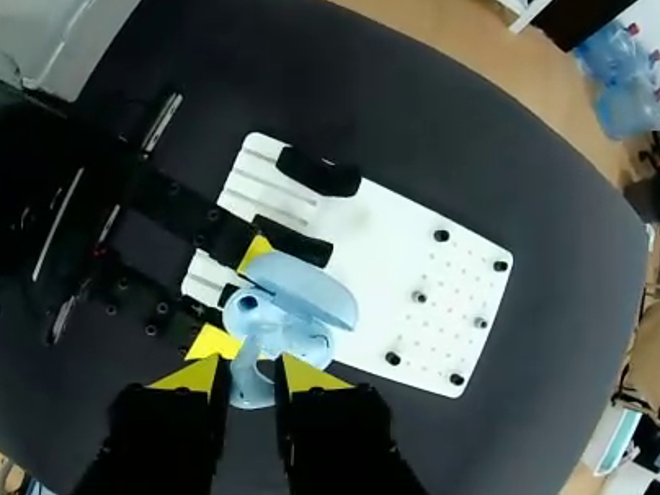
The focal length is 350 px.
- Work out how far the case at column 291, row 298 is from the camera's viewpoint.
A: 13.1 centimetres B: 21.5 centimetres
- A
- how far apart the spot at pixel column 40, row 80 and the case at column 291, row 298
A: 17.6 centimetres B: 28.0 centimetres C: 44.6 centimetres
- B
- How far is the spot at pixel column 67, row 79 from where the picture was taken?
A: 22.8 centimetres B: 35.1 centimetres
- A
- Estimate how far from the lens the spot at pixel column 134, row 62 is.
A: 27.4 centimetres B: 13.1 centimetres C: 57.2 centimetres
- A
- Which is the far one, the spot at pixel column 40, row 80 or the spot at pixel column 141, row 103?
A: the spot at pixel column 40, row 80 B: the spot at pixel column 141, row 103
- B
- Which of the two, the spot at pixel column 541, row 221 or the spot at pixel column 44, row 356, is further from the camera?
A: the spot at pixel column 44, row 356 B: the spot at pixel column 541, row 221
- B
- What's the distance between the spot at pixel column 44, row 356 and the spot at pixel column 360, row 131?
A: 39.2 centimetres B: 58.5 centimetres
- A
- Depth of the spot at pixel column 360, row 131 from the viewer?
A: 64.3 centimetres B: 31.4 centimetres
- B
